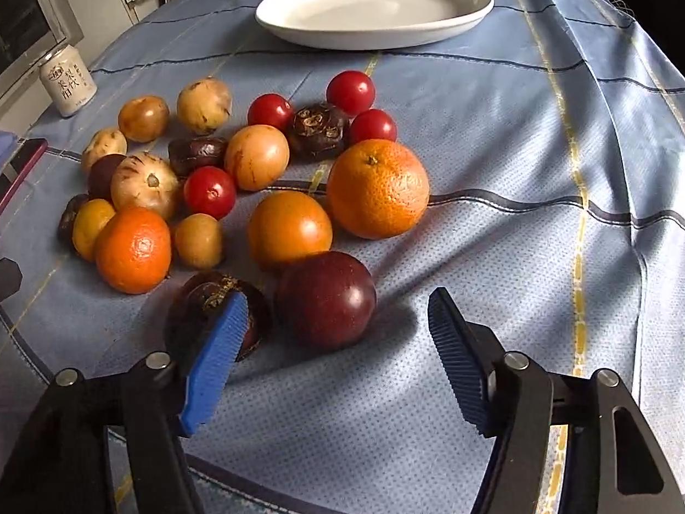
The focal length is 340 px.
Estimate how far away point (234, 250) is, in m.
0.170
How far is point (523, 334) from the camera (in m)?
0.121
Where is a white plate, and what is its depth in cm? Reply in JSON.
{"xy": [375, 7], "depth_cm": 34.6}
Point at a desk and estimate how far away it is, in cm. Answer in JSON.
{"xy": [583, 140], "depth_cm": 17.7}
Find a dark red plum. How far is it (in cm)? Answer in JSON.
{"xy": [325, 305], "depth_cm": 11.4}
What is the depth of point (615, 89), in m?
0.211
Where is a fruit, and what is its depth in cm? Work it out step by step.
Position in the image: (254, 184)
Edge pixels: (230, 174), (285, 136)
Apparent size = √((285 − 230)² + (174 − 136)²) = 67 px
Actual size ≈ 3.8 cm
Depth = focal length × actual size / apparent size = 340 × 3.8 / 67 = 19.3 cm
